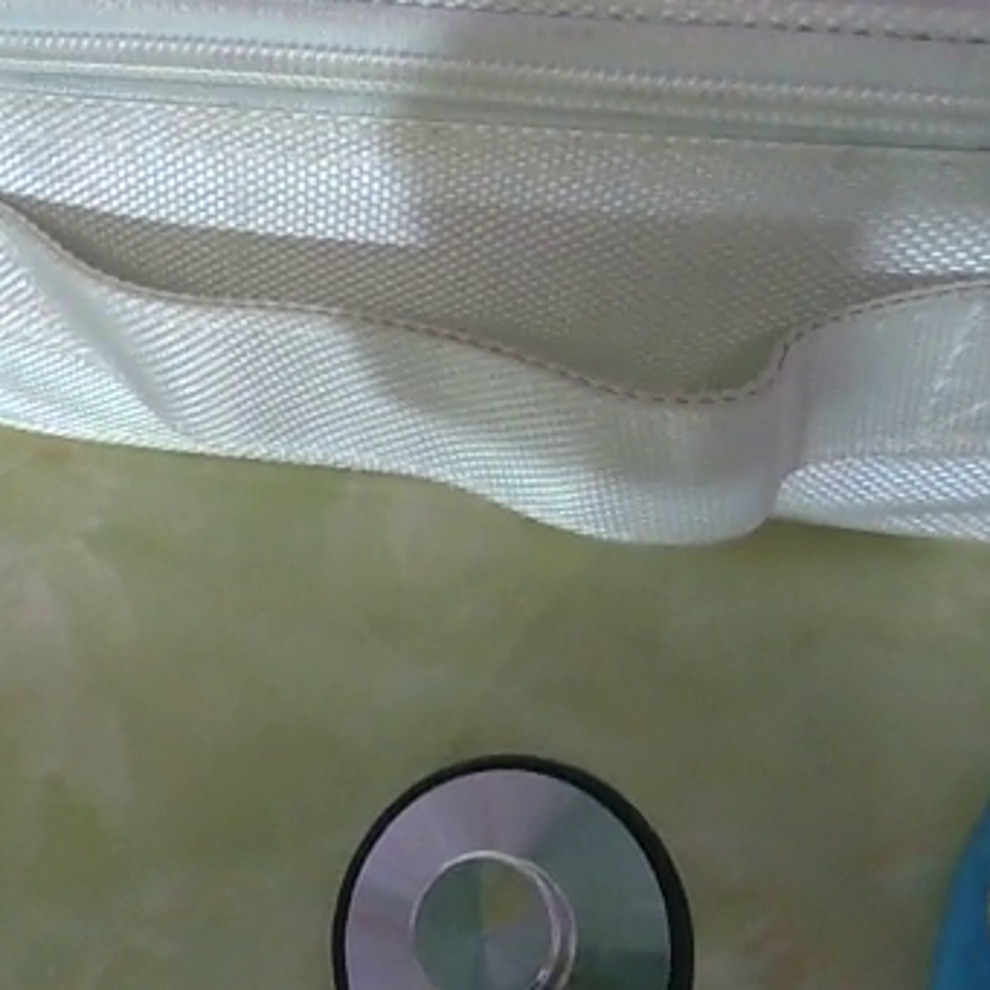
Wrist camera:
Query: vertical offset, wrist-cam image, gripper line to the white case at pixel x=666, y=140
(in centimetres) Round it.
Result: Up: 5 cm
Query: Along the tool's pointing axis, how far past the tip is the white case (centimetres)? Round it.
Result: 6 cm
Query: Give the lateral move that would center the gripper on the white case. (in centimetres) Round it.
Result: Right: 3 cm
